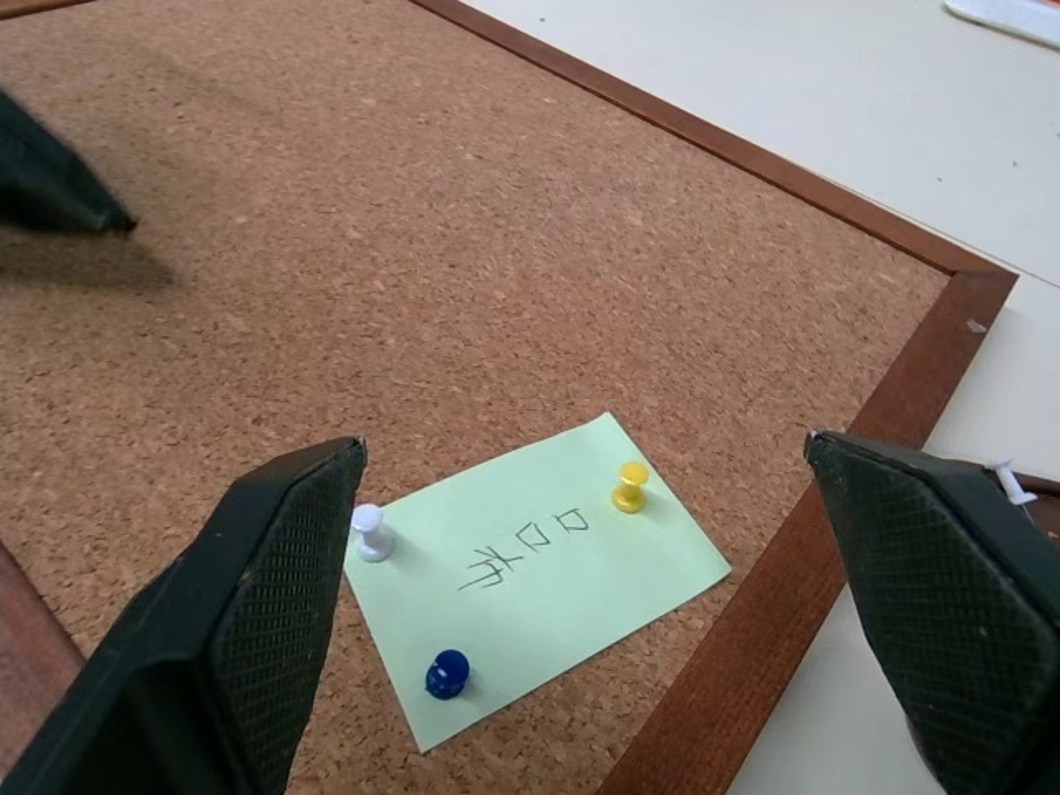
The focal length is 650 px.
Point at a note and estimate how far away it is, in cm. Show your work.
Location: (540, 572)
Edge pixels: (373, 640), (660, 477)
Span in the image = sqrt((660 - 373)^2 + (640 - 477)^2) = 330 px
True span: about 7.5 cm
Depth = focal length * true span / span in the image = 650 * 7.5 / 330 = 14.8 cm
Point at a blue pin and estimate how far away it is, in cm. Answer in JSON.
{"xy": [446, 674], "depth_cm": 12.0}
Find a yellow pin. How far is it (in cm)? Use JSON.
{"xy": [631, 484], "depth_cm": 14.6}
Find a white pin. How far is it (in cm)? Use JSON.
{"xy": [371, 534], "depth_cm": 13.8}
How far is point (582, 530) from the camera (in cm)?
14.8
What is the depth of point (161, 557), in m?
0.14
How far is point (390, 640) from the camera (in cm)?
12.9
